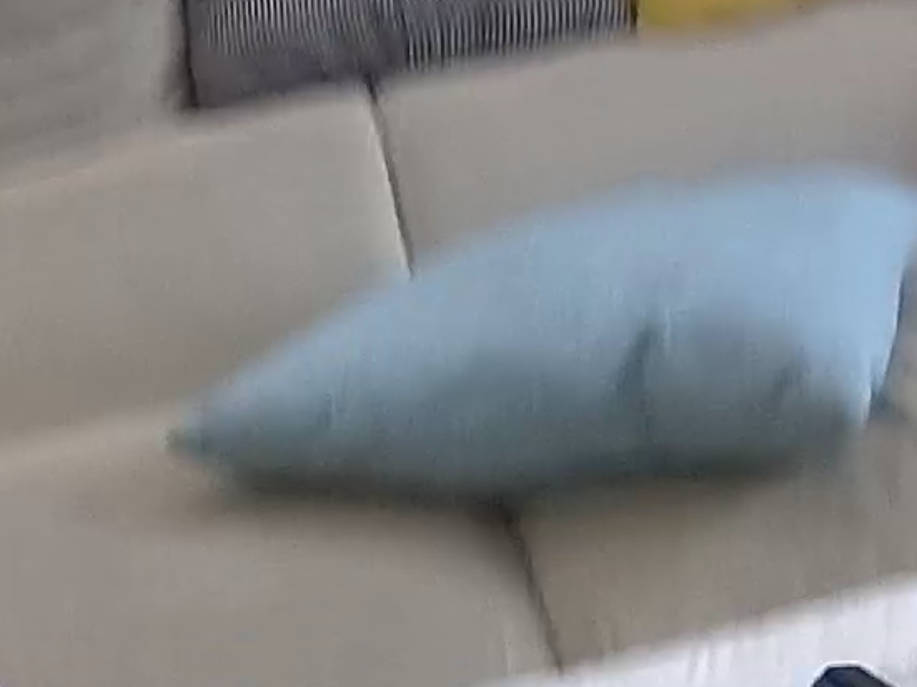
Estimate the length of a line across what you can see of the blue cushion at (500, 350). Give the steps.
Physical size ≈ 42.7 cm
Edges: (230, 381), (900, 305)
Apparent size = √((900 − 230)² + (381 − 305)²) = 674 px
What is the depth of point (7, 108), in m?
1.291
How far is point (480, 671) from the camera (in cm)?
61.4
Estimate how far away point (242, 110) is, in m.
1.305
